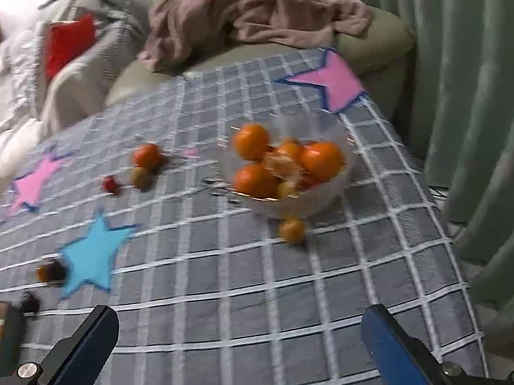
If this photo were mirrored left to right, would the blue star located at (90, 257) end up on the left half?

no

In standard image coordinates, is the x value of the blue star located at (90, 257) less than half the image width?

yes

